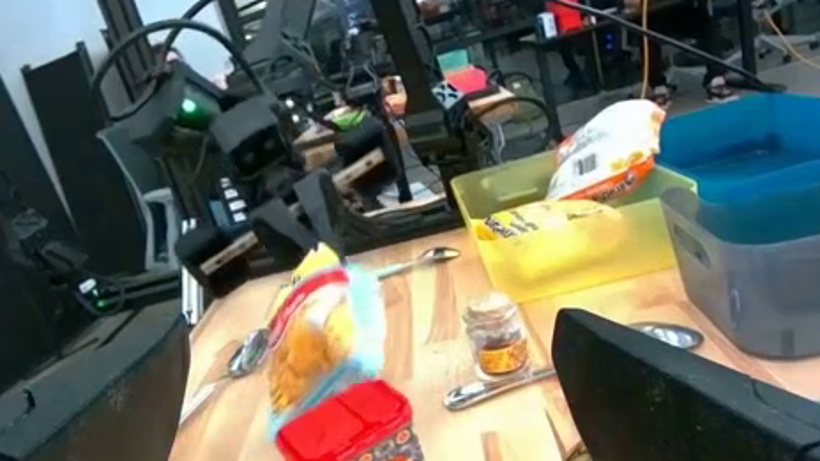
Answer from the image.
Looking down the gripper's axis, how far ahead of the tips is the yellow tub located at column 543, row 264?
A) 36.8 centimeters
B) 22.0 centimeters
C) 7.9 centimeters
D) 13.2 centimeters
A) 36.8 centimeters
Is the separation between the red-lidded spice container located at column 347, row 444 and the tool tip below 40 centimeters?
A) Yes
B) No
A) Yes
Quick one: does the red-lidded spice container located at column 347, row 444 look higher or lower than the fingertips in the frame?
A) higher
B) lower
B) lower
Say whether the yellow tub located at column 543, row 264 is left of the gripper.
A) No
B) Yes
A) No
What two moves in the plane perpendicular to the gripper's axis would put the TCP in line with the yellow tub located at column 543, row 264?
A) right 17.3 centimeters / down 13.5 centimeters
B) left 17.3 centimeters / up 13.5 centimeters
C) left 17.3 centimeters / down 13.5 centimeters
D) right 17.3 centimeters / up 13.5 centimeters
A) right 17.3 centimeters / down 13.5 centimeters
